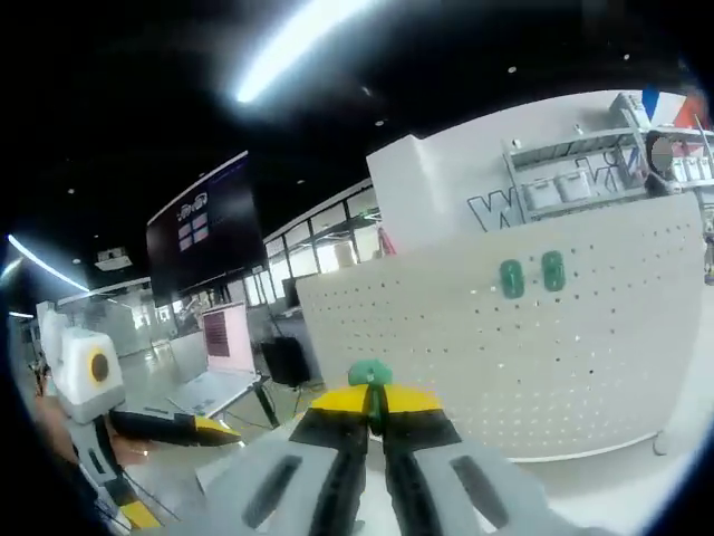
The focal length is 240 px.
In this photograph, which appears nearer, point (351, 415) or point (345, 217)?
point (351, 415)

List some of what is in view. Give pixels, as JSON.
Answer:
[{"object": "green hook", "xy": [369, 374]}]

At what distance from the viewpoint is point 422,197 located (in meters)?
2.609

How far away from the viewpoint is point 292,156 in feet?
8.897

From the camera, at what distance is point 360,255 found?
13.844 feet

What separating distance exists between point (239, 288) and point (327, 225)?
10.249 ft

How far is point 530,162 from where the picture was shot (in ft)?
6.008

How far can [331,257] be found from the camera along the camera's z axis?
4667mm

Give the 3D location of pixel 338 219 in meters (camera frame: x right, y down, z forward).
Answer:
(-0.640, -1.052, 4.432)

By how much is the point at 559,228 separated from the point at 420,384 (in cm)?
29.3

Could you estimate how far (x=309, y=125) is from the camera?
2191 millimetres

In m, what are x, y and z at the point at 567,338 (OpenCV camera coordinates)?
(0.230, 0.076, 0.200)

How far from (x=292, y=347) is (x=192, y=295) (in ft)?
6.467

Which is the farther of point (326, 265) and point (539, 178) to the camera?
point (326, 265)

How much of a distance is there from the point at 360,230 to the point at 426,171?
186.3 centimetres

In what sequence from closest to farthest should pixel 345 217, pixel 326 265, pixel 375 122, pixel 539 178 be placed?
pixel 539 178
pixel 375 122
pixel 345 217
pixel 326 265

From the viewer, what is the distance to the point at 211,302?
3293 mm

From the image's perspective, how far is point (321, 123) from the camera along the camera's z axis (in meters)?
2.199
